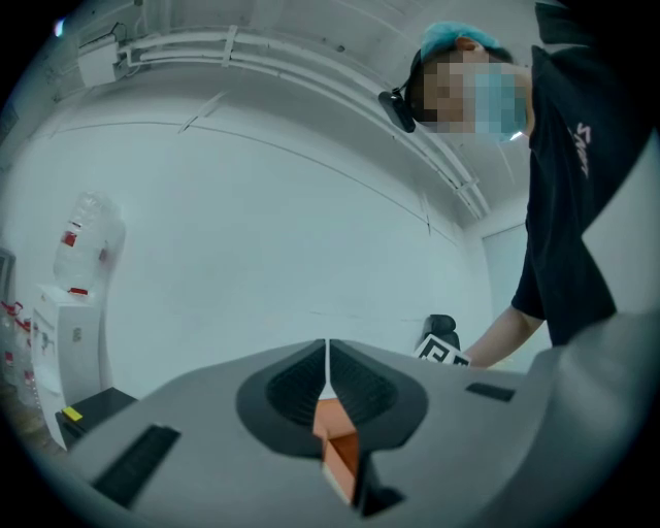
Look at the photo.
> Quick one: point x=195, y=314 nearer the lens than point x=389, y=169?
yep
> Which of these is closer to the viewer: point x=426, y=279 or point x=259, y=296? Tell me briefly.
point x=259, y=296
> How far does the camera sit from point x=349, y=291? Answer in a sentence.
It's about 94.4 centimetres away.
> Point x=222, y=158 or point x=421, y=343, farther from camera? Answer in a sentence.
Point x=421, y=343 is more distant.
